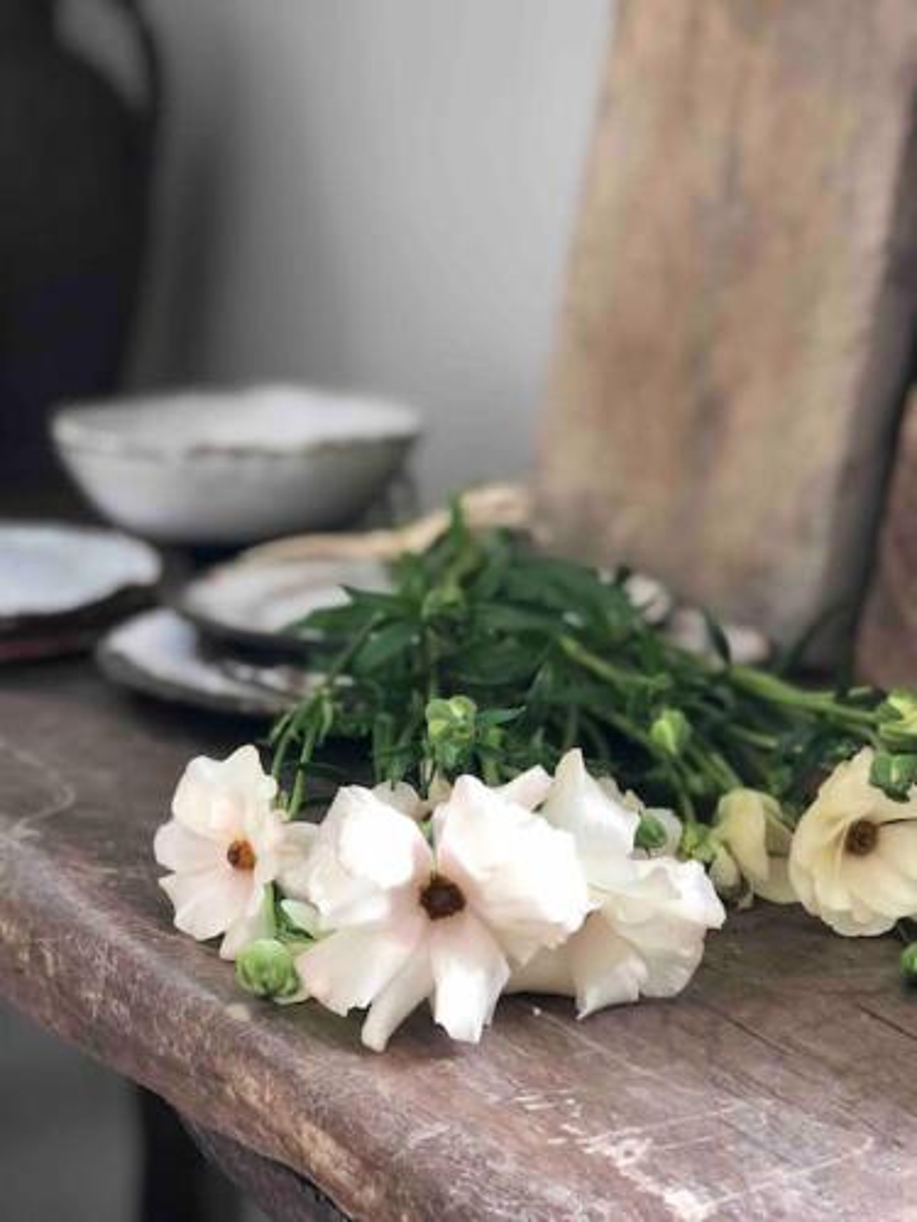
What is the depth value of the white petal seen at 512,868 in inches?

33.7

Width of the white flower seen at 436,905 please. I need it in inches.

2.8

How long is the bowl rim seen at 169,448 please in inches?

6.1

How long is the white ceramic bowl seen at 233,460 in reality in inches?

5.5

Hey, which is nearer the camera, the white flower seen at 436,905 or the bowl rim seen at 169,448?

white flower

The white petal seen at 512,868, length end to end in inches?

1.9

